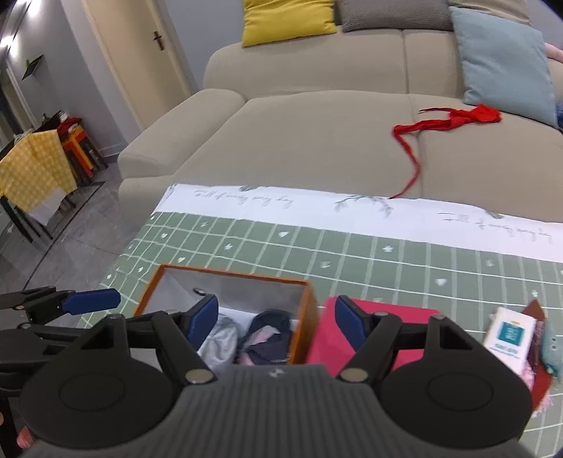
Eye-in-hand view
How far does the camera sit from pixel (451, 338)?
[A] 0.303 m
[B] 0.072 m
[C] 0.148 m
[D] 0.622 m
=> [B] 0.072 m
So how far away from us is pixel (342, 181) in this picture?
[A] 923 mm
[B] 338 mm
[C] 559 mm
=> [C] 559 mm
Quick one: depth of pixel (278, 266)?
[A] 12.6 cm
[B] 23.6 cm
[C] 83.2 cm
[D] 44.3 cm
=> [D] 44.3 cm
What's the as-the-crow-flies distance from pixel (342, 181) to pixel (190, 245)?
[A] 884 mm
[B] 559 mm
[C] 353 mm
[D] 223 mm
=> [C] 353 mm
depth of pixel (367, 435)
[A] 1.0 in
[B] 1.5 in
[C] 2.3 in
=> [B] 1.5 in
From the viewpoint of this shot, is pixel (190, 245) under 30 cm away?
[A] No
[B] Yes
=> [A] No
